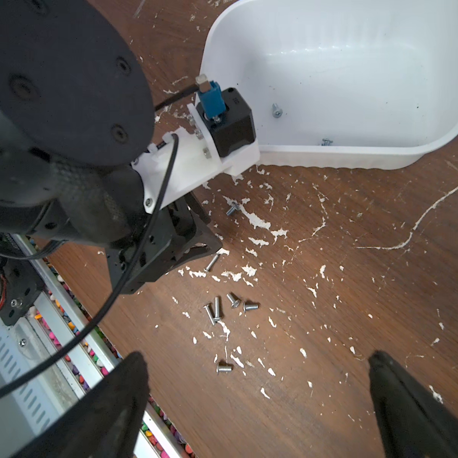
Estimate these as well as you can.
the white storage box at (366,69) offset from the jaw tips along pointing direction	26.9cm
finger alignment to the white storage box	Right 12.2cm; up 10.3cm
